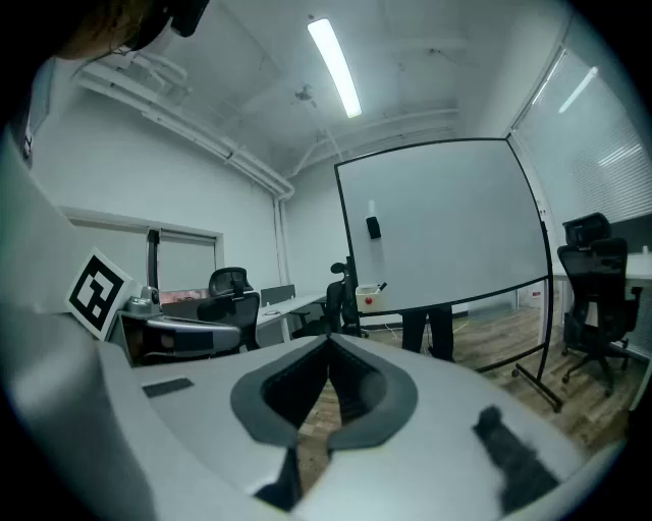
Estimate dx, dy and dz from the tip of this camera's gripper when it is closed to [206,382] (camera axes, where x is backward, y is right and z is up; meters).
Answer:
(0.067, -0.039, 0.007)

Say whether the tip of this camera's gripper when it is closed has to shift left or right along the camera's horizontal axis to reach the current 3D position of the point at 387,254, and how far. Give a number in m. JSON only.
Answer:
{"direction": "right", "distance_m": 0.306}

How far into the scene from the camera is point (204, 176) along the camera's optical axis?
5.092 feet

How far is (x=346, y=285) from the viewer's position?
207.8cm

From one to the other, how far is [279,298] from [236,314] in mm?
1384

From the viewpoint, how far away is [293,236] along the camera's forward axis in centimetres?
293.9

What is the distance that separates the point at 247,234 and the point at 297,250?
3.287ft

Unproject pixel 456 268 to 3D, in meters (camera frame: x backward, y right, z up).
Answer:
(-0.622, 0.627, -0.038)

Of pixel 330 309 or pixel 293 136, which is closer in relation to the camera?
pixel 330 309

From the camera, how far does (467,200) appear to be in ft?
1.982

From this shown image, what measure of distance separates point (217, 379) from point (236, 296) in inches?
43.45

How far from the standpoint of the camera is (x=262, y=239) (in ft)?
8.060

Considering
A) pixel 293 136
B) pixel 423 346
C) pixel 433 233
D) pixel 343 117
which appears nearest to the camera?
pixel 433 233

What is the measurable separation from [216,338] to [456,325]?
2772 mm

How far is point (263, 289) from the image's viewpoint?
6.919ft

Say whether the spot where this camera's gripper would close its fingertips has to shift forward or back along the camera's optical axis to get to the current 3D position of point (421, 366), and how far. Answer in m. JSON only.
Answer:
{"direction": "back", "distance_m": 0.051}

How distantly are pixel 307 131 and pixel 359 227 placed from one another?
264.8 centimetres

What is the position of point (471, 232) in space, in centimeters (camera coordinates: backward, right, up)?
(-59.9, 71.3, 13.9)

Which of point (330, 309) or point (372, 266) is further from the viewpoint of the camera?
point (330, 309)

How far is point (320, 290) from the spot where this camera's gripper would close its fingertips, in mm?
2665

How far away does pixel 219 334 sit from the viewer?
0.137 metres

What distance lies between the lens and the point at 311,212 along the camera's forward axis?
284.1cm

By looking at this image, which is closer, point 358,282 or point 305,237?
point 358,282

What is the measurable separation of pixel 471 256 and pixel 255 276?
7.930 feet

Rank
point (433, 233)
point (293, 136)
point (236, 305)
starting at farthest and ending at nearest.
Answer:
point (293, 136), point (236, 305), point (433, 233)

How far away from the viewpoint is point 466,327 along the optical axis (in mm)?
1647

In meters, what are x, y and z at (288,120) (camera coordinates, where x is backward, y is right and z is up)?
(-1.953, -0.638, 2.274)
